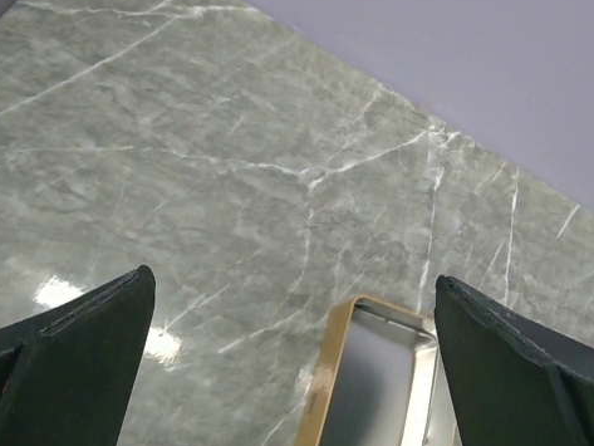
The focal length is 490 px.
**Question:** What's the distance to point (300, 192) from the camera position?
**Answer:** 48.1 cm

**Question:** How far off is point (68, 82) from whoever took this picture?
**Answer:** 44.7 cm

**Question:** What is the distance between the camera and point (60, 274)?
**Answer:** 39.7 cm

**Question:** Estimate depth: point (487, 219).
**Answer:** 53.7 cm

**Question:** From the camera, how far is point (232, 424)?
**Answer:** 40.0 cm

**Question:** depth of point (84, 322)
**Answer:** 10.7 cm

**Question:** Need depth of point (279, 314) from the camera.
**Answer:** 43.8 cm

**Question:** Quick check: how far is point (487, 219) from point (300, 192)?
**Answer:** 21.7 cm

